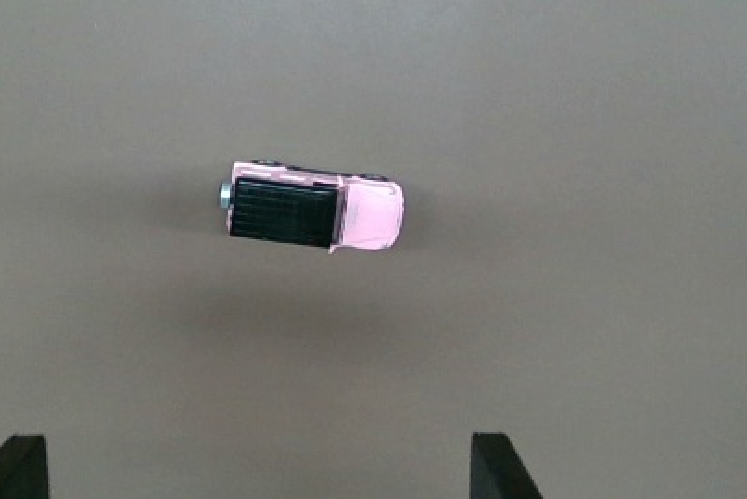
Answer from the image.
Along the approach direction, how far must the gripper still advance to reach the toy at (x=273, y=201)? (Unit: centimetres) Tell me briefly.
=> 32.2cm.
hand lined up w/ the toy at (x=273, y=201) to within 4cm?
=> yes
